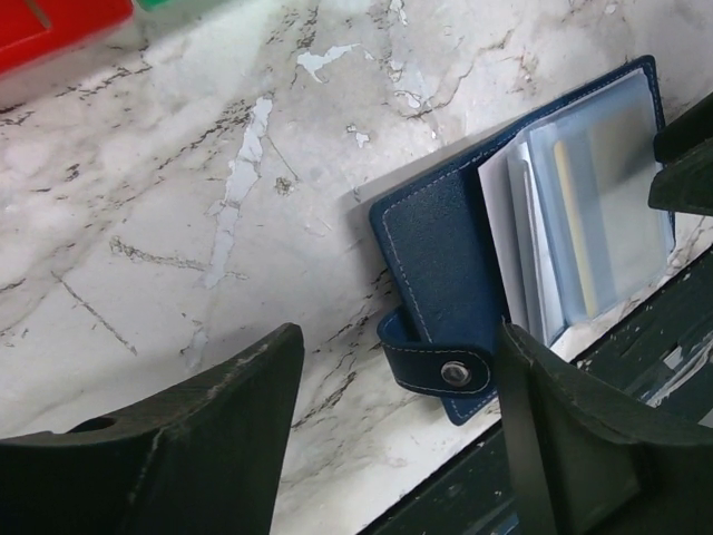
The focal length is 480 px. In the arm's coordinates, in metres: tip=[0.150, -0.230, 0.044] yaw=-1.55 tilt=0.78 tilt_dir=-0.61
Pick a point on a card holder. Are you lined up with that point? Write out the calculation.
Card holder: pixel (437, 331)
Where the gripper would land if lowered straight down: (356, 303)
Gap right in the image: about 0.025 m
Gap up in the image: about -0.011 m
Image right, in the arm's axes = (cos(yaw), sin(yaw)) = (cos(-1.55), sin(-1.55)) = (0.021, -1.000)
Image up, in the arm's axes = (-sin(yaw), cos(yaw)) = (1.000, 0.021)
Move = gap right * image right + gap up * image up = 0.025 * (0.021, -1.000) + (-0.011) * (1.000, 0.021) = (-0.010, -0.025) m
New position = tip + move = (0.150, -0.230) + (-0.010, -0.025) = (0.140, -0.255) m
Length of the move = sqrt((-0.010)^2 + (-0.025)^2) = 0.027 m
Lined up (within 0.02 m)? 0.027 >= 0.02, so no
